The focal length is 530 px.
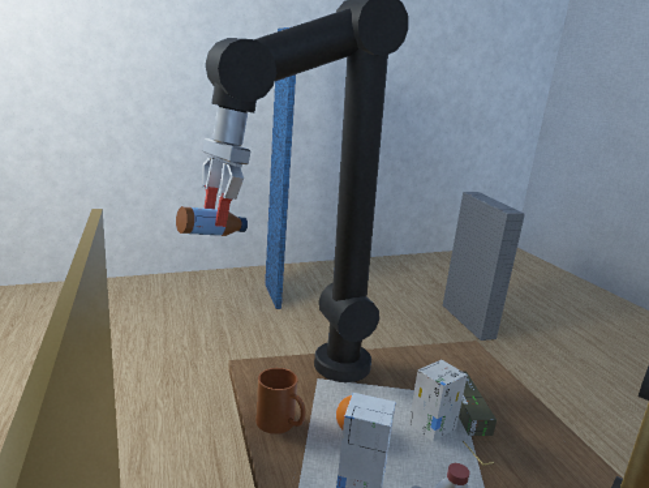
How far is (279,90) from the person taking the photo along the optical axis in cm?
275.7

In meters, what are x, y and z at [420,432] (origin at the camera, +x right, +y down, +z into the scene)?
(0.192, 0.378, 1.062)

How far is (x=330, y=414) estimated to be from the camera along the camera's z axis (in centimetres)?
109.4

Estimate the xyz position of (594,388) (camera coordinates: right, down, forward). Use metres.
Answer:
(1.256, 0.670, 2.465)

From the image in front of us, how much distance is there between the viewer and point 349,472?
823mm

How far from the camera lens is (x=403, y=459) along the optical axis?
98.4cm

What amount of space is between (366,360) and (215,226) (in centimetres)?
49.1

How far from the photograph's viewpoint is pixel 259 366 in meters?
1.25

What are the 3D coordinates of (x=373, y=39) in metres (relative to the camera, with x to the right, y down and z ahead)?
(0.087, -0.364, 0.967)

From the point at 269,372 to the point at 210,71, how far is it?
0.58m

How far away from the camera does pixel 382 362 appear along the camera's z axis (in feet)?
4.29

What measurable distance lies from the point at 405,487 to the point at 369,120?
67.3 cm

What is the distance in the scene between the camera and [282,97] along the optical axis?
8.867ft

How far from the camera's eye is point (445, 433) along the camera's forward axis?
3.477ft

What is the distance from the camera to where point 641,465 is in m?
0.67
